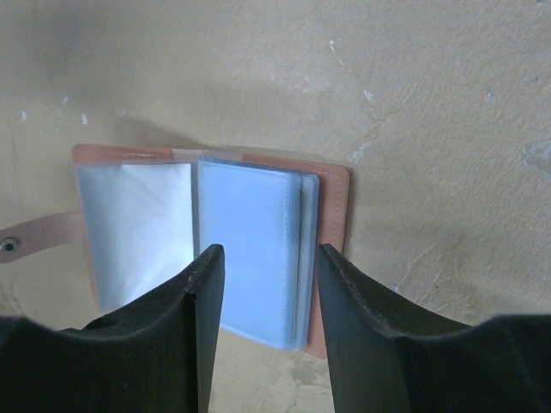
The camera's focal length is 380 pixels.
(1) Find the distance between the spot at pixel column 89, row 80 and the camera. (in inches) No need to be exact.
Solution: 9 in
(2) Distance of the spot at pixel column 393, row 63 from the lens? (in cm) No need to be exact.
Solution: 15 cm
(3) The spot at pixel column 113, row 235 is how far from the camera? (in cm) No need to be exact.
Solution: 20 cm
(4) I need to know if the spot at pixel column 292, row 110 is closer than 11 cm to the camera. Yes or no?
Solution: no
